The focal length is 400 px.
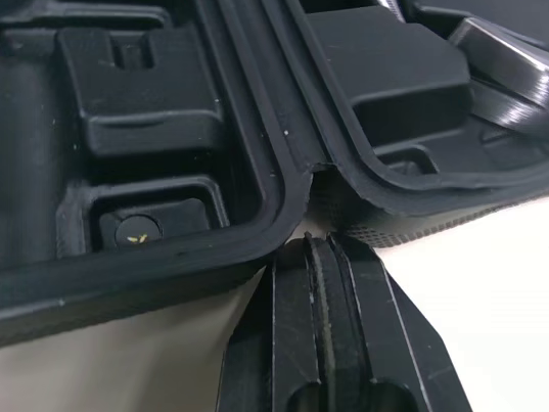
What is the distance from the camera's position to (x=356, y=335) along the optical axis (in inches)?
2.42

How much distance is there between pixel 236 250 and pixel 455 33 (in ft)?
0.290

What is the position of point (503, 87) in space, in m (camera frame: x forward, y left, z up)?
(0.107, -0.064, 0.033)

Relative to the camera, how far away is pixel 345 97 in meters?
0.084

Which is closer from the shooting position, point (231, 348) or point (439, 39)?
point (231, 348)

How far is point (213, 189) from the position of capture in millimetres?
94

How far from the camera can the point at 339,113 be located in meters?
0.082

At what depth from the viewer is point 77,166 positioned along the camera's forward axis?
8.6 centimetres

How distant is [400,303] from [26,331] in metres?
0.062

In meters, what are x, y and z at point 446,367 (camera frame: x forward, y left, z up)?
(0.058, -0.025, -0.024)

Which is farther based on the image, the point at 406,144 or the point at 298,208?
the point at 406,144

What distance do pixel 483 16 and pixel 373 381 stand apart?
0.102 metres

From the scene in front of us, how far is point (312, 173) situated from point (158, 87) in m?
0.039

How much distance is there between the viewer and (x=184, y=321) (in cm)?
9.4

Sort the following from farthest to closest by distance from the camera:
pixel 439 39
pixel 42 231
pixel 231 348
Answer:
1. pixel 439 39
2. pixel 42 231
3. pixel 231 348

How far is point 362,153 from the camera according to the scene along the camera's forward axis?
7.9 cm

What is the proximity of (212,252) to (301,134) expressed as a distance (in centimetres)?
3.0

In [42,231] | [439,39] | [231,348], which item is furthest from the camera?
[439,39]

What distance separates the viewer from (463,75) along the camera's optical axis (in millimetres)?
101

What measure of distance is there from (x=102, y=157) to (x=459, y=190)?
7.3 cm

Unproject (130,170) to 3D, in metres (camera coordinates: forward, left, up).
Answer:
(0.088, 0.031, 0.008)

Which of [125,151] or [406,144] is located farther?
[406,144]

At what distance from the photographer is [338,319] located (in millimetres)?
63
